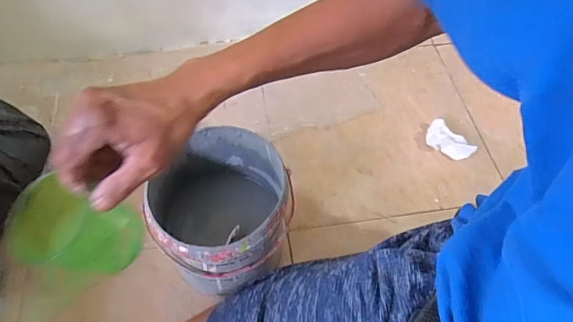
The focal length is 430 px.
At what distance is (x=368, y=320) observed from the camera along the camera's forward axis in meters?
0.409

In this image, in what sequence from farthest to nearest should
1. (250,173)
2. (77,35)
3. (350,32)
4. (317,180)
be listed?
(77,35), (317,180), (250,173), (350,32)

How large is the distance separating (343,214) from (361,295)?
0.295 metres

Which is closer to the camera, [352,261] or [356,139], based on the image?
[352,261]

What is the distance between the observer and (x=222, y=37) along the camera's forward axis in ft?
2.935

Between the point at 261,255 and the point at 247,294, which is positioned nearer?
the point at 247,294

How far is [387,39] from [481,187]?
48.3 centimetres

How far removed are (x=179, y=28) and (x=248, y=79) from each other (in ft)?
1.925

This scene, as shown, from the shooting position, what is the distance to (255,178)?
64.7 cm

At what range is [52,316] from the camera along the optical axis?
59.0 centimetres

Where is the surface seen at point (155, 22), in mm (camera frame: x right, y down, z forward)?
(-255, -269, 838)

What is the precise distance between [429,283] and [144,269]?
16.50 inches

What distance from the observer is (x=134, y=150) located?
310 millimetres

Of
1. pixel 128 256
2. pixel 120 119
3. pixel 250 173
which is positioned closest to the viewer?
pixel 120 119

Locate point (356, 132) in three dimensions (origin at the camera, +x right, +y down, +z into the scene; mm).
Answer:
(130, -54, 798)

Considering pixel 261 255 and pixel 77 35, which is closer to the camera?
pixel 261 255

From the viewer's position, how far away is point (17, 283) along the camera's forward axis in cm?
58.2

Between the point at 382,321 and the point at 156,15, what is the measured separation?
27.28 inches

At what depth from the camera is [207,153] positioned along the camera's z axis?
1.988 ft

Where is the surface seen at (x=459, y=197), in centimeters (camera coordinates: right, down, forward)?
(29.5, 6.2, 73.6)

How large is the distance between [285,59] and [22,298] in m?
0.505

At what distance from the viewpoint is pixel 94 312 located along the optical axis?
608 millimetres

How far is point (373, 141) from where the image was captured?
792mm
